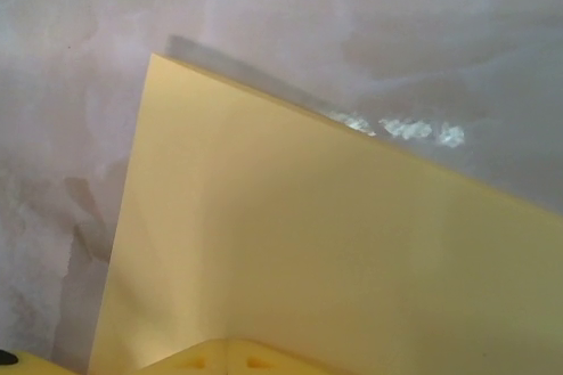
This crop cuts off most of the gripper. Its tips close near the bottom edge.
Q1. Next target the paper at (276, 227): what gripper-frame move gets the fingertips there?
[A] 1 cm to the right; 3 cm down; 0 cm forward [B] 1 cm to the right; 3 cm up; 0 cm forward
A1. B

